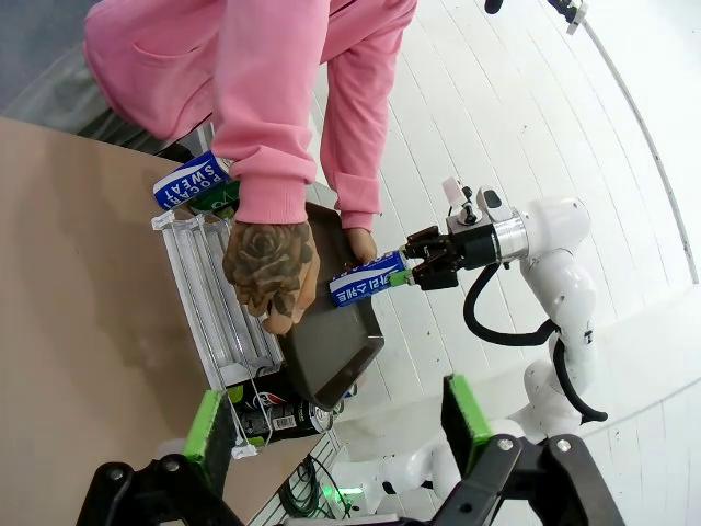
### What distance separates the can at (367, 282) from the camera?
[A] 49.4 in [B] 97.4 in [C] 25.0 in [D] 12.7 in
[C] 25.0 in

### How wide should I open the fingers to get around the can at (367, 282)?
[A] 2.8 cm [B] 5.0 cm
[B] 5.0 cm

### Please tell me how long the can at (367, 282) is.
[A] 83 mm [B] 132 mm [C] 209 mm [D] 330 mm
[B] 132 mm

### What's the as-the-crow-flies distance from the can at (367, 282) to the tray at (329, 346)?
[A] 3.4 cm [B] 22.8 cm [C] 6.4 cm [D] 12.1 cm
[D] 12.1 cm

